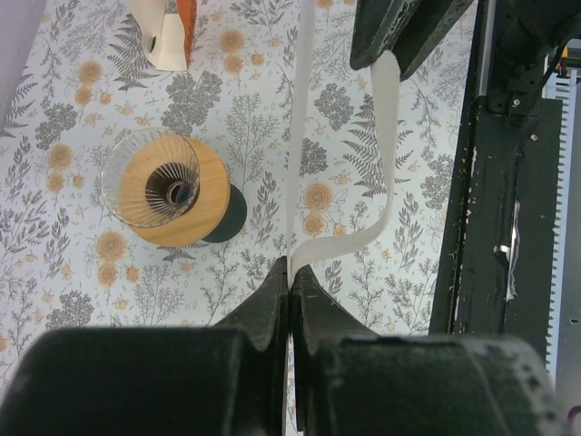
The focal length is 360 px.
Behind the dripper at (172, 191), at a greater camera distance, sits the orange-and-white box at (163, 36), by 0.160 m.
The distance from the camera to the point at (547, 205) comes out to 0.470 m.
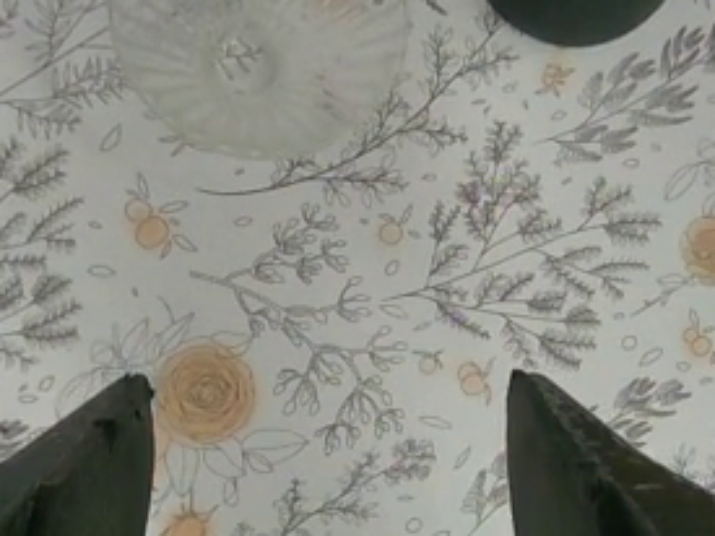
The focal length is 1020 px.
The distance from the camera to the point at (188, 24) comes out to 0.397 m.
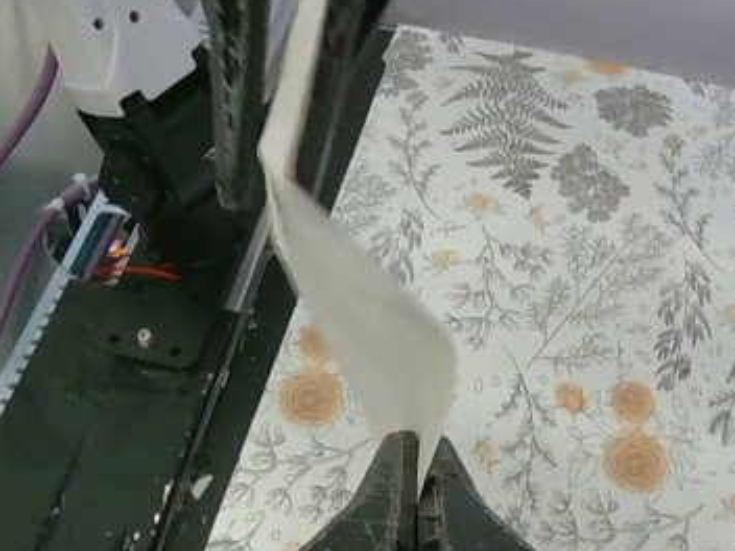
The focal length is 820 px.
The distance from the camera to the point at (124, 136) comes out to 0.452 m.
